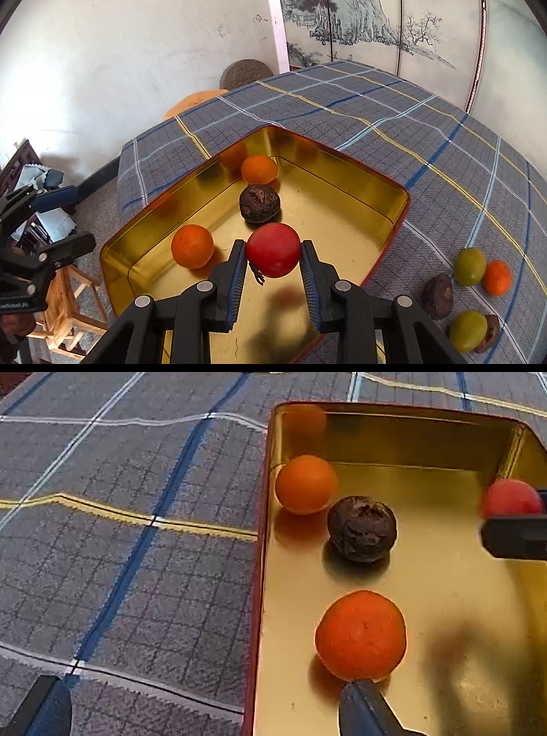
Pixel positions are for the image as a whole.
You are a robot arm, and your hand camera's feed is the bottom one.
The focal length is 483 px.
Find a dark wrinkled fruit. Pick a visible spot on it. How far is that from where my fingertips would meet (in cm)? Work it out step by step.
Where the fingertips would meet: pixel (201, 681), depth: about 13.1 cm
Dark wrinkled fruit: pixel (362, 528), depth: about 24.1 cm
Ahead = object depth - fingertip depth = 24.1 - 13.1 = 11.0 cm
Right of the fingertips: about 8.4 cm
Down from the fingertips: about -4.9 cm
Total distance = sqrt(ahead^2 + right^2 + down^2) = sqrt(11.0^2 + 8.4^2 + (-4.9)^2) = 14.7 cm
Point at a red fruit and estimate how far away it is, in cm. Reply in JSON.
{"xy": [511, 498], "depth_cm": 17.8}
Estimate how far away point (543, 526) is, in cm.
15.6
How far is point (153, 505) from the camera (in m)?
0.30
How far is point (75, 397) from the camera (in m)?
0.43
